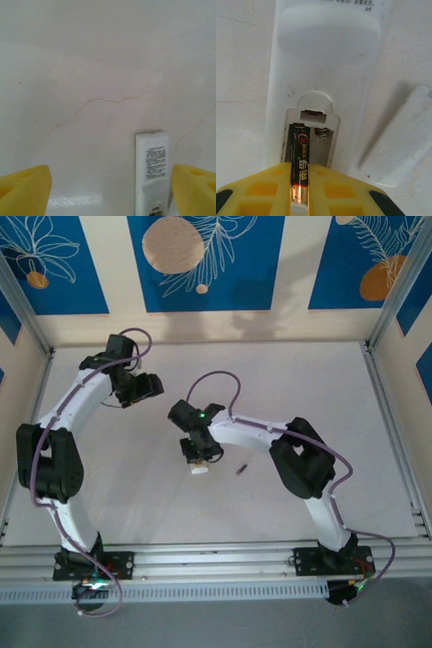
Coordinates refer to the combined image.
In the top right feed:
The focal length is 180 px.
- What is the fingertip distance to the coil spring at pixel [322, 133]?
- I estimate 0.025 m.
